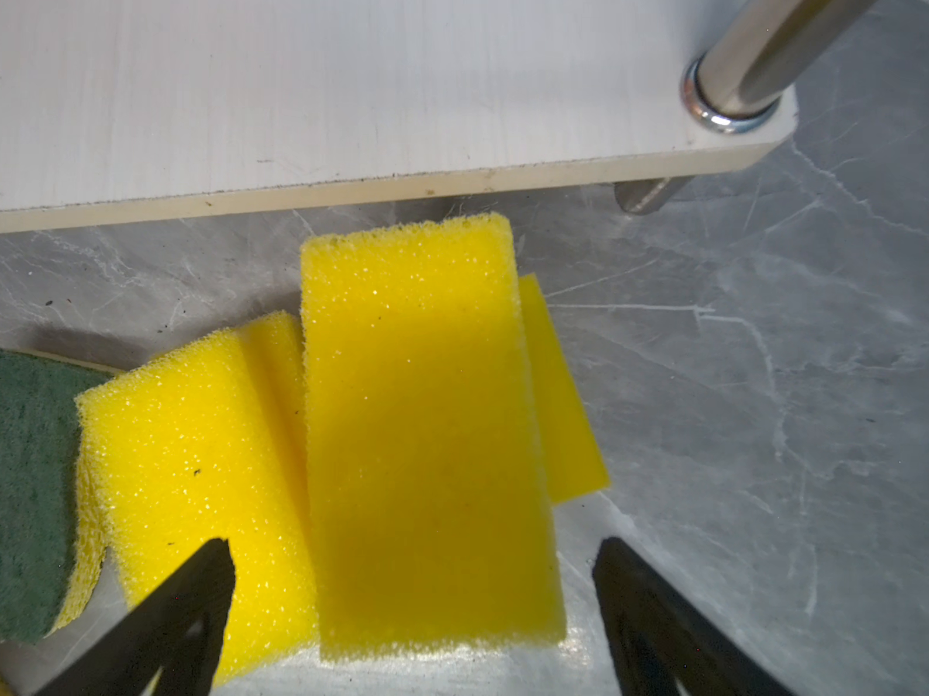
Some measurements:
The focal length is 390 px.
Operator question: is the green sponge seen at (5, 577) on the right of the gripper?
A: Yes
B: No
B

Check the distance from my fingertips to the coarse yellow rectangular foam sponge seen at (426, 478).
A: 0.02 metres
B: 0.03 metres
A

Is moving up or moving down in the wrist cam view what aims the gripper at the green sponge seen at (5, 577)?
A: up
B: down
B

